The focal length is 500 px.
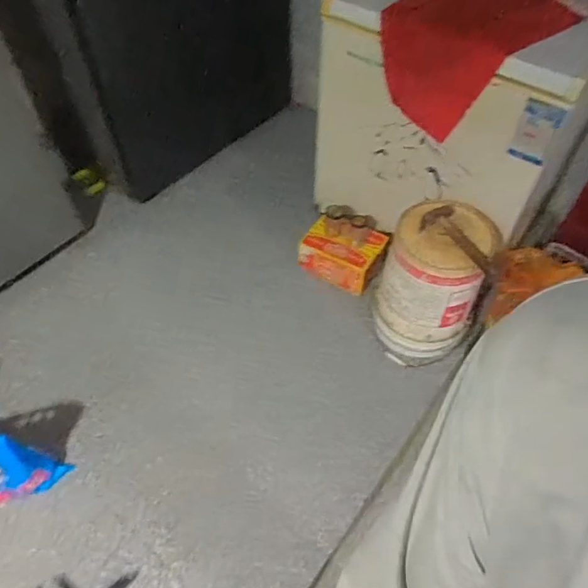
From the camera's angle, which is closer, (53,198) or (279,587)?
(279,587)

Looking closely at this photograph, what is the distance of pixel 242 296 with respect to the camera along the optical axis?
1701 mm

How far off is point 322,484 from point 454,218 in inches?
32.14

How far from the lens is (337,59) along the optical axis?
56.50 inches

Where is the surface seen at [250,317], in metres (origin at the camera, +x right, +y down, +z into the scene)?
(-0.147, 0.079, 1.668)

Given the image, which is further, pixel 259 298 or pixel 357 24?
pixel 259 298

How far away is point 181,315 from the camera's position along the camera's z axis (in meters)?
1.686

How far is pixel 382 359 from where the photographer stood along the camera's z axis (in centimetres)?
162.2

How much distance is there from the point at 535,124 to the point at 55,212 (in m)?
1.662

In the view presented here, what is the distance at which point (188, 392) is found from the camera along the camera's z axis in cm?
154.1

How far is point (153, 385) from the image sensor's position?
1.563m

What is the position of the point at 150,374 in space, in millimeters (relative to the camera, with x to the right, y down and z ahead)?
(-460, 256, 1587)

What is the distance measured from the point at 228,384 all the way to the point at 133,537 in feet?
1.588

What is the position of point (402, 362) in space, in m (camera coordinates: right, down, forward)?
(0.351, 0.220, 1.597)

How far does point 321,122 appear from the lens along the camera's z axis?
1.684 metres

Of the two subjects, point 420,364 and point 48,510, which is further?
point 420,364

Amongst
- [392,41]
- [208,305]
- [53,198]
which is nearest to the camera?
[392,41]

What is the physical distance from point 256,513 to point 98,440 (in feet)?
1.649

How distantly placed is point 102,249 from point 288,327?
0.731m

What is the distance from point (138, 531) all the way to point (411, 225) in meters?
1.100

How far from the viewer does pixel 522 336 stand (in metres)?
0.248

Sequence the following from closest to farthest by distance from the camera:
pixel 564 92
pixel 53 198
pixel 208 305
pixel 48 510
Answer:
pixel 564 92, pixel 48 510, pixel 208 305, pixel 53 198

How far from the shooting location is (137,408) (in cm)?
151.5
